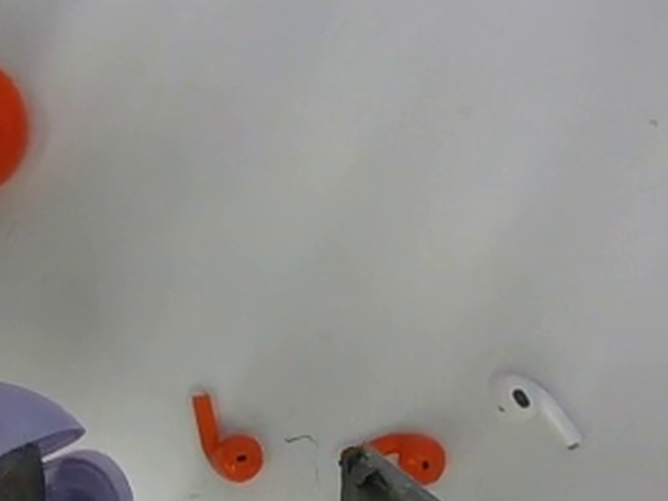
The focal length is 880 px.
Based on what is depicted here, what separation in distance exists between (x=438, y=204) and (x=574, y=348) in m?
0.064

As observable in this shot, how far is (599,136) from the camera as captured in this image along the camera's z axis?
1.025ft

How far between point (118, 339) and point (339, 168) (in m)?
0.094

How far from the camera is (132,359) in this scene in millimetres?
287

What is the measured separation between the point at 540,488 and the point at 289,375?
0.287ft

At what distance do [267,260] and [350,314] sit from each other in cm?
3.3

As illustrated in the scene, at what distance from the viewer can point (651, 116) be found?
315 millimetres

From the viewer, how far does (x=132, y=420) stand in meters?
0.283

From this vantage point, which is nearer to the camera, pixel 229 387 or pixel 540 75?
pixel 229 387

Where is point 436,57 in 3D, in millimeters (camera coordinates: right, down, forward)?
(33, -64, 316)

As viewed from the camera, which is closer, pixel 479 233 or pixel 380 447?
pixel 380 447

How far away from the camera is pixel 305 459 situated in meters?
0.284

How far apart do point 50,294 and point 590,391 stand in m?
0.180

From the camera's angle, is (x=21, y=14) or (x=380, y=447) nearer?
(x=380, y=447)

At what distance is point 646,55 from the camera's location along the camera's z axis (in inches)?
12.58

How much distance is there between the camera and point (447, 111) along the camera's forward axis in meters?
0.312

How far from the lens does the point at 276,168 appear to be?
0.998ft

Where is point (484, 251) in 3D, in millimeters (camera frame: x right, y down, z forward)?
(48, 1, 302)

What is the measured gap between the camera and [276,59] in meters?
0.312

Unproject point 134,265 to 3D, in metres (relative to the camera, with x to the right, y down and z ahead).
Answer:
(-0.068, 0.005, 0.294)

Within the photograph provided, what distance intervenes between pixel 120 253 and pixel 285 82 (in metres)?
0.081
